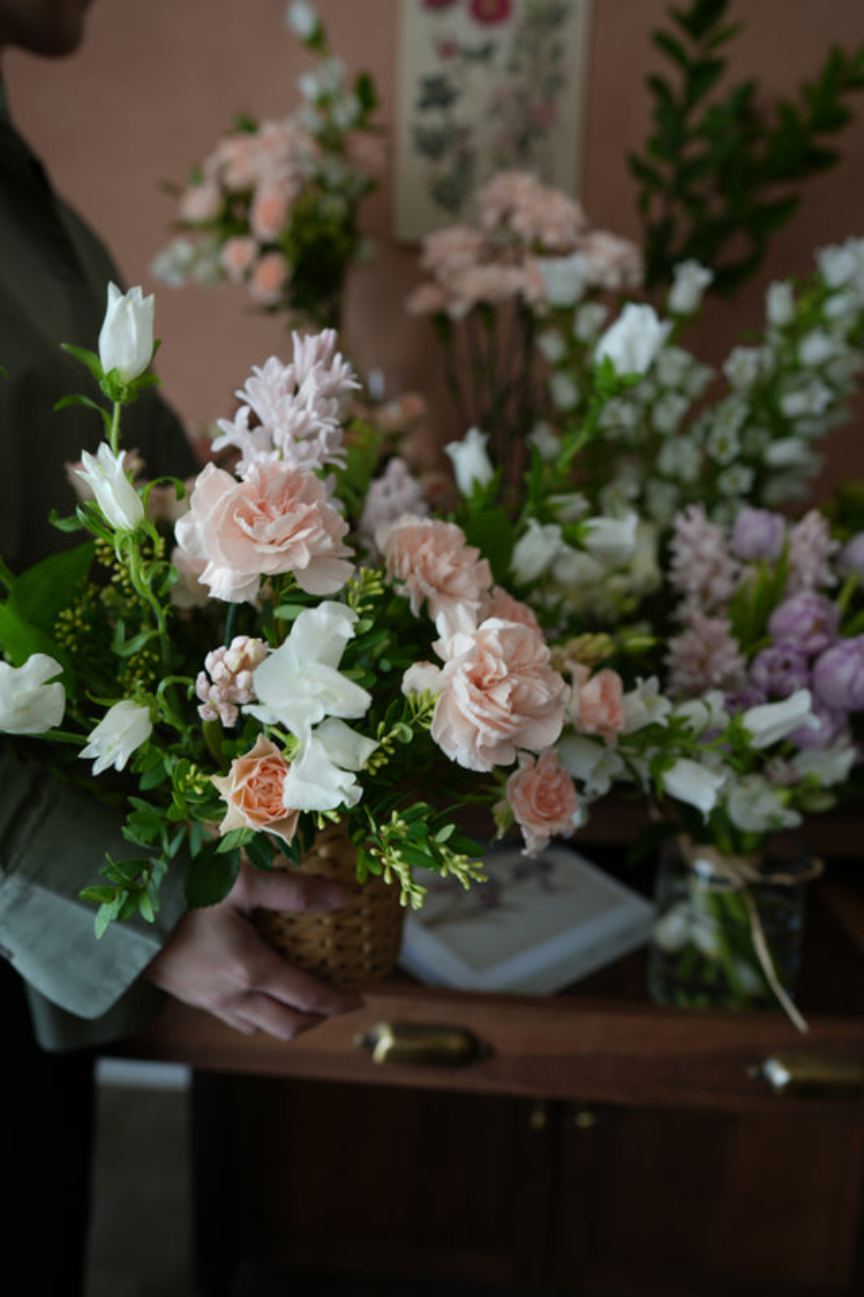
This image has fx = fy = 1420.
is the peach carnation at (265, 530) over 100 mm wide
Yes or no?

no

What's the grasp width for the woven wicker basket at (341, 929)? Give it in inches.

3.4 in

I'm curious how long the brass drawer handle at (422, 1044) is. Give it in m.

0.089 m

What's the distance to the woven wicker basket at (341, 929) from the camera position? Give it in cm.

76.5 cm

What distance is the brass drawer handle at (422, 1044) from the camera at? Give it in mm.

936 mm

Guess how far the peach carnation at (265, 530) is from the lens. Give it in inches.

22.3 in

